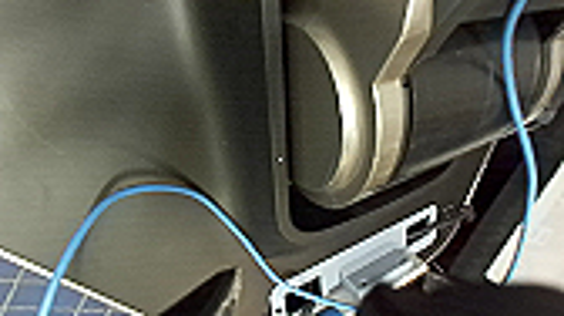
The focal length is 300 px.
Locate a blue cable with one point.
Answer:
(169, 189)

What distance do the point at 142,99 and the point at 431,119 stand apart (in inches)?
6.11

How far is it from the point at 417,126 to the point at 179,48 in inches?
5.38

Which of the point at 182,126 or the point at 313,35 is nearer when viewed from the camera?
the point at 313,35

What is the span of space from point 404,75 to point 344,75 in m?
0.027

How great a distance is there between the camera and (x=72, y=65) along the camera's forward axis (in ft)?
0.505

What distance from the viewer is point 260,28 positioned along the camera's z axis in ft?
0.507

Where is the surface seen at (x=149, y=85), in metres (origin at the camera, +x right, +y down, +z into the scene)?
(-0.074, -0.046, 0.173)

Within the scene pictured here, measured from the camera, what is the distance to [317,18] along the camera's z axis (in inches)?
5.58

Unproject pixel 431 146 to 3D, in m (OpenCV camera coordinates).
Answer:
(0.080, -0.010, 0.158)

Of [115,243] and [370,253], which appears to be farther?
[370,253]

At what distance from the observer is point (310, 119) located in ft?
0.533

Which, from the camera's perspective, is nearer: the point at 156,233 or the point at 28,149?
the point at 28,149

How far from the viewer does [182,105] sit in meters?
0.184

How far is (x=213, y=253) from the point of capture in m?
0.221

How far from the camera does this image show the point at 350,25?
130 mm

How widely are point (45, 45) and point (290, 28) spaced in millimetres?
121

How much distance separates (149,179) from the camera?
0.186 metres
